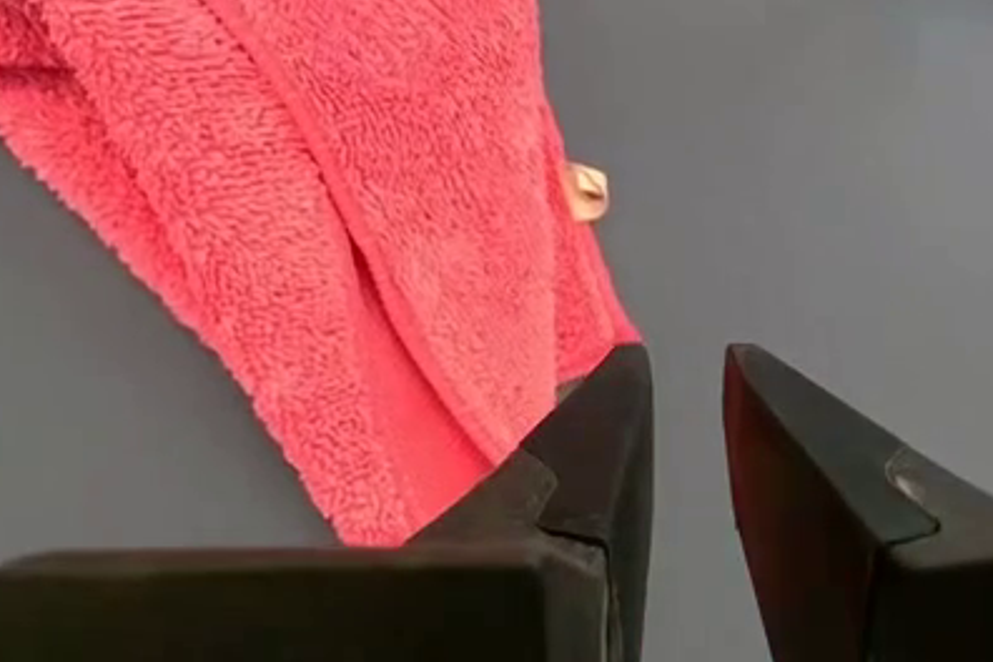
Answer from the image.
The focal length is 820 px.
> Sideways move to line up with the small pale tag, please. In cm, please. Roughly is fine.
left 2 cm
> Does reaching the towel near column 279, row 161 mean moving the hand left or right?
left
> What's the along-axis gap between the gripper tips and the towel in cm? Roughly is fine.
about 11 cm
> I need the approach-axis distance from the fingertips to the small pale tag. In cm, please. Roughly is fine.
about 17 cm
